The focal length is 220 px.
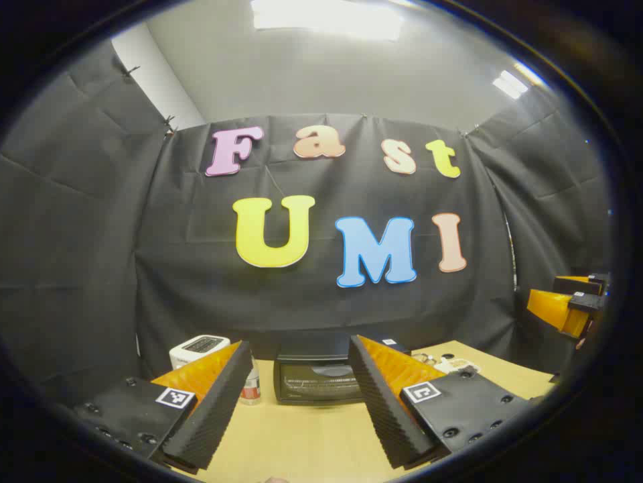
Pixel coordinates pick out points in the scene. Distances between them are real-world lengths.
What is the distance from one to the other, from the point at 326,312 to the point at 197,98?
2.549m

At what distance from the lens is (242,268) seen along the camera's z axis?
0.814 metres

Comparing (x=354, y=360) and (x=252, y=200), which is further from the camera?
(x=252, y=200)

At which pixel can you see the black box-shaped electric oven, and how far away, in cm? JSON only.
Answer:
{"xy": [319, 379], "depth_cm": 44.2}

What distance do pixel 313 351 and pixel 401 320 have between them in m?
0.506

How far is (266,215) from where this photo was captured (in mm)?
896

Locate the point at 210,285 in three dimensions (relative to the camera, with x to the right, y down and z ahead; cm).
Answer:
(-45.2, 20.6, 78.0)

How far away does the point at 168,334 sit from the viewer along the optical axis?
0.676 m

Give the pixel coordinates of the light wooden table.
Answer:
[298,443]

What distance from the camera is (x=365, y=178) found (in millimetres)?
986

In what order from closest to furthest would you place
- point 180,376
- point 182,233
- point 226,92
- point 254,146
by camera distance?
1. point 180,376
2. point 182,233
3. point 254,146
4. point 226,92

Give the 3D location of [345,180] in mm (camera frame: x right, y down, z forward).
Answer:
(118, -327, 972)

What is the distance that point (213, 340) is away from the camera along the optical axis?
0.596m

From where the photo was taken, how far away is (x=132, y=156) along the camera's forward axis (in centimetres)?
67.4

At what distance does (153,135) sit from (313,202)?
3.476 ft

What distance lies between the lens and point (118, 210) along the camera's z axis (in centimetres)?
59.4

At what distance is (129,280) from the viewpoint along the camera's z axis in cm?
61.8

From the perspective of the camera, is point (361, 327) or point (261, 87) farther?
point (261, 87)

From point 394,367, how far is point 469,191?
1.359m
